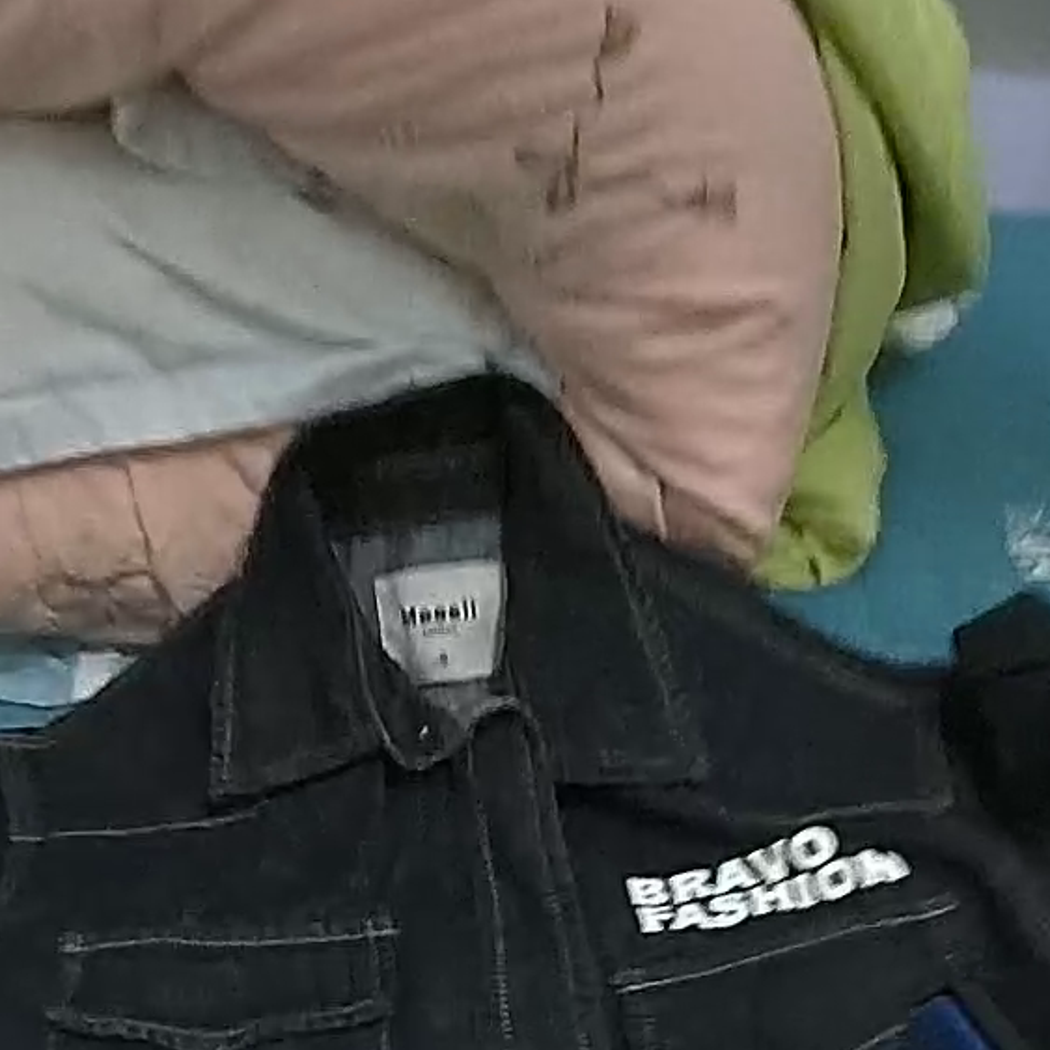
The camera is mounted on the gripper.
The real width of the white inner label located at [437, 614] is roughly 4.9 centimeters.
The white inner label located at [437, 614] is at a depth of 45.5 centimeters.
